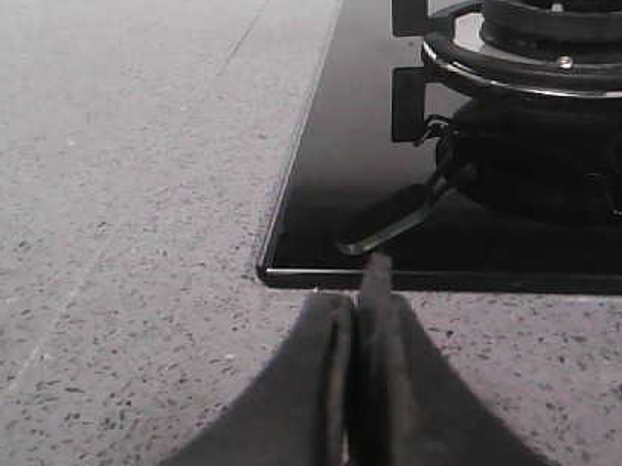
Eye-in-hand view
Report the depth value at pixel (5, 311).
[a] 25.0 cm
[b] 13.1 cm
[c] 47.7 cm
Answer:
a
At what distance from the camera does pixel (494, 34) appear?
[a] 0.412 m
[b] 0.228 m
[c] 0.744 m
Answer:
a
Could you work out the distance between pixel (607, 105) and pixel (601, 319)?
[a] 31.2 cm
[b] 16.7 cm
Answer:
b
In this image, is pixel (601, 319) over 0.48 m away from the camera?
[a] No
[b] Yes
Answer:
a
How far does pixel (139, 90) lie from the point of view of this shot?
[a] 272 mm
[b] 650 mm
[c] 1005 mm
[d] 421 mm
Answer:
d
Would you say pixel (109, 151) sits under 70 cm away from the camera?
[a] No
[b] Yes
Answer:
b
